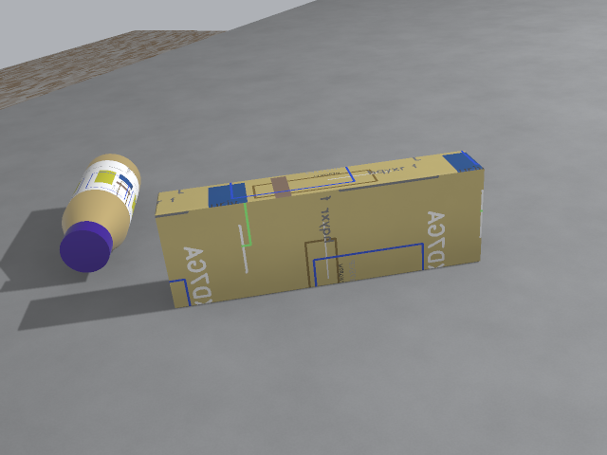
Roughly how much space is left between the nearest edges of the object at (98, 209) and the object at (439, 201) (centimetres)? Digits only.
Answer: 4.2
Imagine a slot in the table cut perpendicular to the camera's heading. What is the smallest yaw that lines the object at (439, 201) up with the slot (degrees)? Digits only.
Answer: 8
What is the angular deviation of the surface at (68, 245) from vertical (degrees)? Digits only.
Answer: 0
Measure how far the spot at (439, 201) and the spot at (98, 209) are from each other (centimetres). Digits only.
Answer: 21.6
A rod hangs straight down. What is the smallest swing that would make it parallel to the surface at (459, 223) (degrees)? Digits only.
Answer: 0
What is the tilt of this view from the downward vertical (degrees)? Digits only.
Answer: 63
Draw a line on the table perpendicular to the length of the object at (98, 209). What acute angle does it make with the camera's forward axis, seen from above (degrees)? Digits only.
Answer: 83
